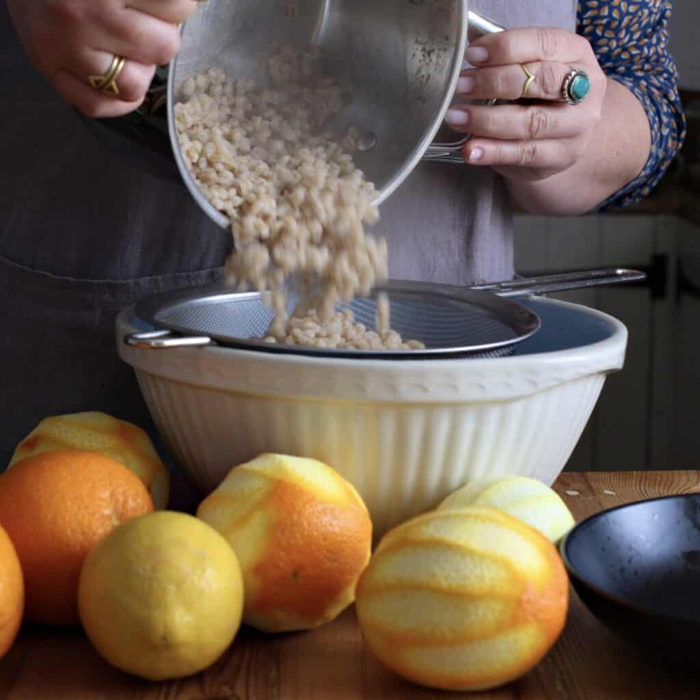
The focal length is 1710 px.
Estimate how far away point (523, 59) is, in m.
1.02
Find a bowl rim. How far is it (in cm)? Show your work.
Position in the image: (424, 361)
Edge pixels: (119, 338), (627, 341)
Apparent size = sqrt((627 - 119)**2 + (341 - 338)**2) = 508 px
Actual size ~ 25.1 cm
Distance = focal length * actual size / apparent size = 1710 * 25.1 / 508 = 84.5 cm
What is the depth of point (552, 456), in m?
0.90
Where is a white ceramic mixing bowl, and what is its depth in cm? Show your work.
Position in the image: (386, 411)
Edge pixels: (152, 414), (596, 400)
Apparent size = sqrt((596 - 152)**2 + (414 - 400)**2) = 444 px
Actual size ~ 22.4 cm
Distance = focal length * actual size / apparent size = 1710 * 22.4 / 444 = 86.3 cm
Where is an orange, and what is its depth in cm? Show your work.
Position in the image: (463, 599)
Edge pixels: (357, 611), (567, 586)
Apparent size = sqrt((567 - 357)**2 + (611 - 586)**2) = 211 px
Actual size ~ 9.1 cm
Distance = focal length * actual size / apparent size = 1710 * 9.1 / 211 = 73.7 cm
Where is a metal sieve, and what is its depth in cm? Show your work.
Position in the image: (408, 307)
Edge pixels: (124, 339), (642, 279)
Apparent size = sqrt((642 - 124)**2 + (339 - 279)**2) = 521 px
Actual size ~ 31.1 cm
Distance = focal length * actual size / apparent size = 1710 * 31.1 / 521 = 102.1 cm
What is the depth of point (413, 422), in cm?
84.9
